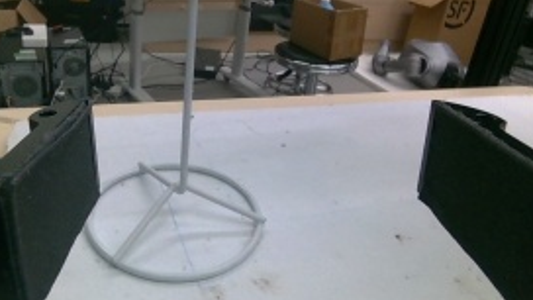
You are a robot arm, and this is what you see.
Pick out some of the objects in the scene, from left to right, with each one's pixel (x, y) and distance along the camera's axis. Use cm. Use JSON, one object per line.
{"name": "black speaker", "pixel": [69, 53], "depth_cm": 164.0}
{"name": "round stool", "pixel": [308, 67], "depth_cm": 146.8}

